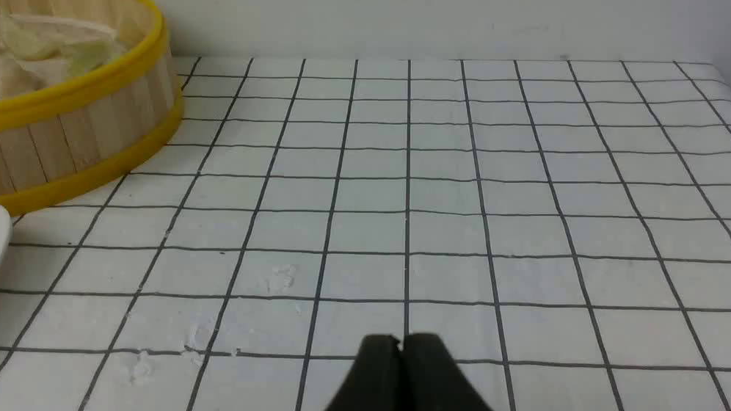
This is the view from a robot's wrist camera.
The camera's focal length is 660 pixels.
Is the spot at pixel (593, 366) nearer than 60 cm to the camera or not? Yes
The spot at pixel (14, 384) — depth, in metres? Roughly 0.311 m
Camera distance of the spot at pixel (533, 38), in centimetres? Roughly 60.1 cm
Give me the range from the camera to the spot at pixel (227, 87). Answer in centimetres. Roughly 56.6 cm
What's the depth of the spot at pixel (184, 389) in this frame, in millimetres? Roughly 306 mm
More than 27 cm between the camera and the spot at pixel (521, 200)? Yes
